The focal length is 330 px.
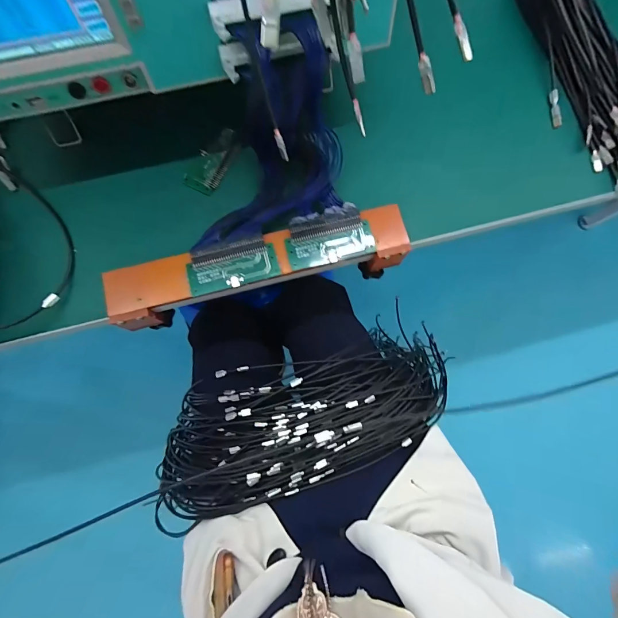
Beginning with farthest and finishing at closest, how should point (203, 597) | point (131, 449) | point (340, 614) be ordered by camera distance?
point (131, 449)
point (203, 597)
point (340, 614)

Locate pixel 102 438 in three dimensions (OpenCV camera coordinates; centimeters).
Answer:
(-89.8, 56.3, 142.5)

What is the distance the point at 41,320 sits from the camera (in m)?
0.35

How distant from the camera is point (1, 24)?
246 millimetres

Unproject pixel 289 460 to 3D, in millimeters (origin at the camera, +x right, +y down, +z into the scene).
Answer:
(-25, 190, 409)

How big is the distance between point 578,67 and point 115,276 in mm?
605

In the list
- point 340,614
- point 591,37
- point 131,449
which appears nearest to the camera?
point 340,614

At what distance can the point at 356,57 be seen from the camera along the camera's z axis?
207 millimetres

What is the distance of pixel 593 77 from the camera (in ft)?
1.31

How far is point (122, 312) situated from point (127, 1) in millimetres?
261

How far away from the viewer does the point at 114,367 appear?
4.416ft

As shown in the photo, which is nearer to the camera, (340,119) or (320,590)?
(320,590)

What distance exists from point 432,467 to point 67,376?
132.5 centimetres

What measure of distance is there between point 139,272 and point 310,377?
0.793 feet

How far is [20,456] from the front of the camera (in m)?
1.21

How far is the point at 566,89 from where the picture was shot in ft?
1.35

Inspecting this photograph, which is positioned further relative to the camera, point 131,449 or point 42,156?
point 131,449

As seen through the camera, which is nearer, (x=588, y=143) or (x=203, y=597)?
(x=203, y=597)

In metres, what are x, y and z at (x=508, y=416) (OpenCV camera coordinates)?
(0.352, 0.190, 0.578)

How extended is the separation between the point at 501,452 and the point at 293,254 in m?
0.52

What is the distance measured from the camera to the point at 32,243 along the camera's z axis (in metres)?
0.37

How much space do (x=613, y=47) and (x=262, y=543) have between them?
0.71 meters

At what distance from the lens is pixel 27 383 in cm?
111.3
